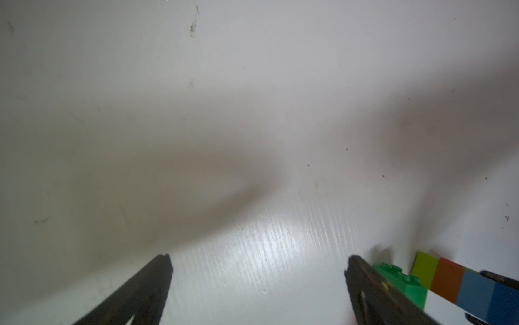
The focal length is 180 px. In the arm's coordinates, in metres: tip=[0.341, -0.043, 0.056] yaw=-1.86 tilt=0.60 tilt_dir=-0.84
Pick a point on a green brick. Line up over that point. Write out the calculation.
Green brick: pixel (402, 278)
Spot straight below the gripper: (239, 235)
Error right in the picture: about 0.144 m
Error up in the picture: about -0.045 m
Picture right, in the arm's axes = (cos(yaw), sin(yaw)) = (cos(-1.86), sin(-1.86)) = (-0.285, -0.958)
Picture up, in the arm's axes = (-sin(yaw), cos(yaw)) = (0.958, -0.285)
Move = error right * picture right + error up * picture up = 0.144 * (-0.285, -0.958) + (-0.045) * (0.958, -0.285) = (-0.084, -0.125) m
Target = tip + move = (0.341, -0.043) + (-0.084, -0.125) = (0.257, -0.168) m
Distance to move = sqrt((-0.084)^2 + (-0.125)^2) = 0.151 m
Lined up before the move (within 0.02 m)? 0.151 >= 0.02, so no
